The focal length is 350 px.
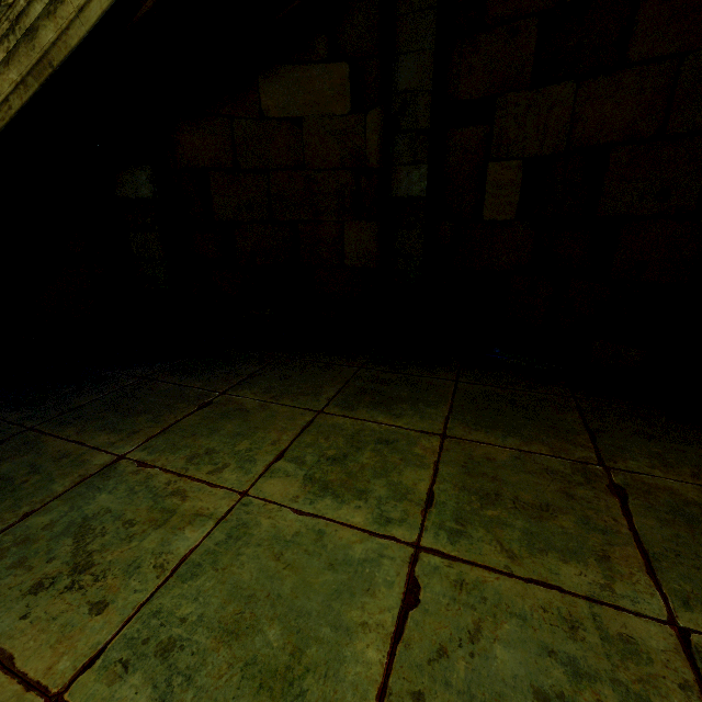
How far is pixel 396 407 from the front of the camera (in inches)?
131

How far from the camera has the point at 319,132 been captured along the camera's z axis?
4.52 m

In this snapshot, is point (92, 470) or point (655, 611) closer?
point (655, 611)

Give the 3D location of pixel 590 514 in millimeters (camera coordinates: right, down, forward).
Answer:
(1427, 976, 2090)

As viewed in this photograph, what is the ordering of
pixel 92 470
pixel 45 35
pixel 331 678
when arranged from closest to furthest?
pixel 331 678
pixel 45 35
pixel 92 470

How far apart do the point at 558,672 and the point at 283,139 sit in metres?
5.38

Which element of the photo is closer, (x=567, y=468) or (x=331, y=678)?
(x=331, y=678)

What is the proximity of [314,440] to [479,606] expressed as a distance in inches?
62.2

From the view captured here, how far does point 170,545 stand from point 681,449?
3606 mm

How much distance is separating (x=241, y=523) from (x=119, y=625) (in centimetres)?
67

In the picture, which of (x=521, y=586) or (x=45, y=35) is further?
(x=45, y=35)

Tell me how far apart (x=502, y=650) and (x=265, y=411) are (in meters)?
2.41

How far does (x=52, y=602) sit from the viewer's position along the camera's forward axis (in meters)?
1.63

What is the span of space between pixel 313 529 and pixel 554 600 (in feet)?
4.03

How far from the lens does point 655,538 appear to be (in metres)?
1.93

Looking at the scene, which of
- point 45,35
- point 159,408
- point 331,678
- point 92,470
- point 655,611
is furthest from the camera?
point 159,408

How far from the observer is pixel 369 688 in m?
1.32

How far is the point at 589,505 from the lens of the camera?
216 cm

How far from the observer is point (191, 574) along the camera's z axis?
5.78ft

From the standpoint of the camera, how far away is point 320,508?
7.08 ft

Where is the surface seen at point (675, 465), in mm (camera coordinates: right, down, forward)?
(2309, 816, 2500)

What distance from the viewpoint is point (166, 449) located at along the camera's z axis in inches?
108

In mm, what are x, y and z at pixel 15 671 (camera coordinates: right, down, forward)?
(-1319, 1263, 1382)
